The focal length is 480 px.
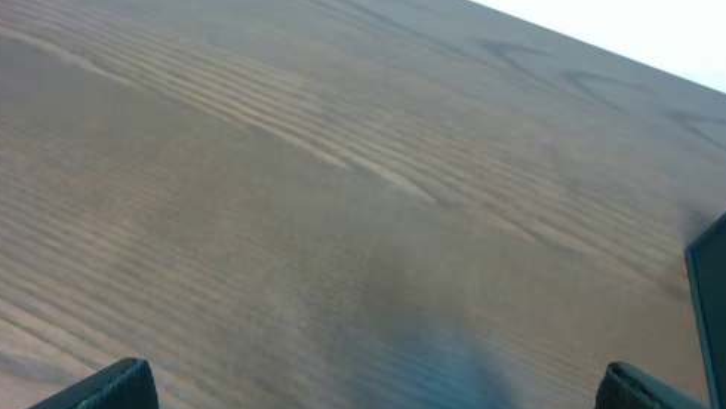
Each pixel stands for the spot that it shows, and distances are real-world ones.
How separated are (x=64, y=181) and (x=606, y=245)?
344 millimetres

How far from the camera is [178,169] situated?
0.297 m

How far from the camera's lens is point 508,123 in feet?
1.328

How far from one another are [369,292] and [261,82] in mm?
197

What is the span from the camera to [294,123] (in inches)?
13.71

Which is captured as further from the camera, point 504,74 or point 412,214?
point 504,74

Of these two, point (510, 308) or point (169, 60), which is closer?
point (510, 308)

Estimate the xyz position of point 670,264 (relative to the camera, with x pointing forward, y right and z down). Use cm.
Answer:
(32.7, 21.4, 4.2)

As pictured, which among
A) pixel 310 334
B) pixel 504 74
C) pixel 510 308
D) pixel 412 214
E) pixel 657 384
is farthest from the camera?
pixel 504 74

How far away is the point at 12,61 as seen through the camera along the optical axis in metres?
0.334

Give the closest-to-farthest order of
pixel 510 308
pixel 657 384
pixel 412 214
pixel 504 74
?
pixel 657 384
pixel 510 308
pixel 412 214
pixel 504 74

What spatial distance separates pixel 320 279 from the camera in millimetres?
263

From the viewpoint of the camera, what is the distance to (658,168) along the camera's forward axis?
0.405 meters

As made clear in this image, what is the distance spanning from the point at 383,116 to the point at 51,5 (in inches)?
10.95

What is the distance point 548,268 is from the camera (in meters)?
0.301

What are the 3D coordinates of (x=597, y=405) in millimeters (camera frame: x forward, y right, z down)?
(95, 47, 41)

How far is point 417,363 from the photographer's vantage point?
0.240m

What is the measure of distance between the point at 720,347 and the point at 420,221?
18.8cm

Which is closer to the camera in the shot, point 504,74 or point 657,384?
point 657,384

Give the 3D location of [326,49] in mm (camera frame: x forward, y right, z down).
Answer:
(425, -32, -135)

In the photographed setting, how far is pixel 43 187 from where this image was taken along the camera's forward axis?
26.9 cm

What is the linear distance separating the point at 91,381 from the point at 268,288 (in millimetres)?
173

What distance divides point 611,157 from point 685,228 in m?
0.081
